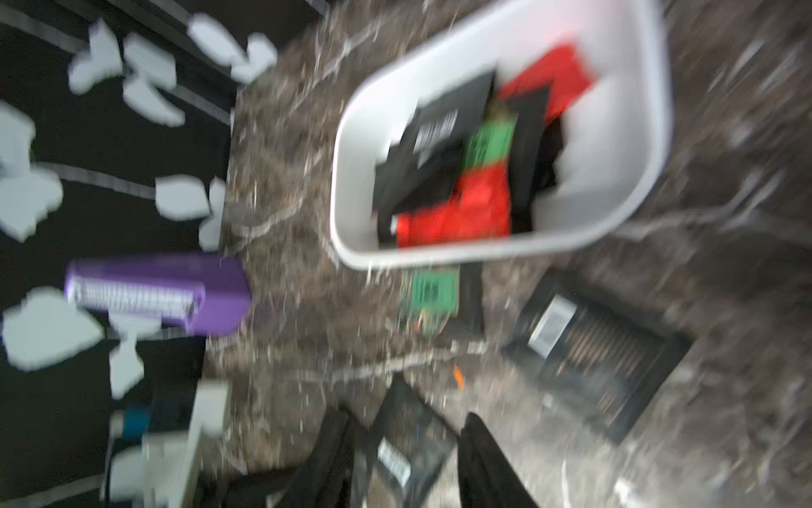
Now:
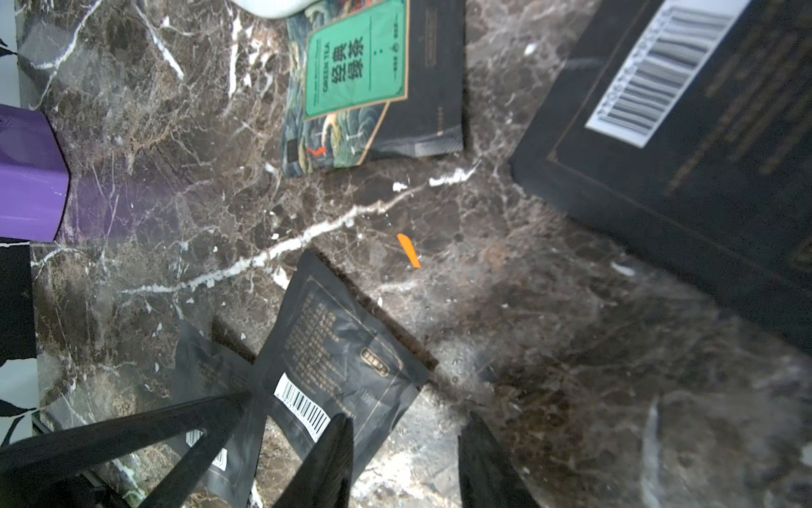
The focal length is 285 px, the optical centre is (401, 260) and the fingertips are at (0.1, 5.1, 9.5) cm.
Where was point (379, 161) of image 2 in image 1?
[445, 335]
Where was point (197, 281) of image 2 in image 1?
[337, 377]
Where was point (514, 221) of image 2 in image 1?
[504, 373]
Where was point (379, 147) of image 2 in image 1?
[445, 333]
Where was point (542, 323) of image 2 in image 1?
[518, 422]
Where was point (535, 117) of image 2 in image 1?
[510, 332]
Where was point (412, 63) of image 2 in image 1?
[460, 298]
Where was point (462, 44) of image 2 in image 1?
[480, 296]
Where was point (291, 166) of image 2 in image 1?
[401, 331]
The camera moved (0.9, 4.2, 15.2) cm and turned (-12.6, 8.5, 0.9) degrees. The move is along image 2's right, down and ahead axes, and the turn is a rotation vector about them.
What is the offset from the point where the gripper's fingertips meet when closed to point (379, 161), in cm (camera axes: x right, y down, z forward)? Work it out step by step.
In image 1: (445, 335)
Lens distortion: small, but non-square pixels can throw off triangulation
Depth by eye ≈ 11.8 cm
Right of the camera ≈ -0.9 cm
Down from the camera ≈ -3.8 cm
From the fingertips = (right, down, depth) − fingertips = (-0.9, -3.8, 11.8) − (0.1, 5.1, 9.5) = (-1.0, -8.9, 2.3) cm
If I closed now, would that point be between the fingertips? no
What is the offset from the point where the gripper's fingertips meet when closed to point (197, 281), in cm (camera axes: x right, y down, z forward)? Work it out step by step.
In image 1: (337, 377)
Lens distortion: small
With the camera's turn undone = (337, 377) rotated by (12.6, -8.5, -0.9) degrees = (298, 313)
Shift in x = 298 − 197 = 101 px
Pixels from centre = 298 − 401 = -103 px
Depth = (focal length × move right − pixels from centre × move ahead) ÷ shift = (285 × 0.9 − (-103) × 15.2) ÷ 101 = (256.5 − (-1565.6)) ÷ 101 = 1822.1 ÷ 101 = 18.0 cm
Right of the camera = (x − centre x) × depth ÷ focal length = (197 − 401) × 18.0 ÷ 285 = -12.9 cm
Down from the camera = (y − centre y) × depth ÷ focal length = (281 − 260) × 18.0 ÷ 285 = 1.3 cm
From the fingertips = (right, down, depth) − fingertips = (-12.9, 1.3, 18.0) − (0.1, 5.1, 9.5) = (-13.0, -3.8, 8.5) cm
If I closed now, would that point be between the fingertips? no
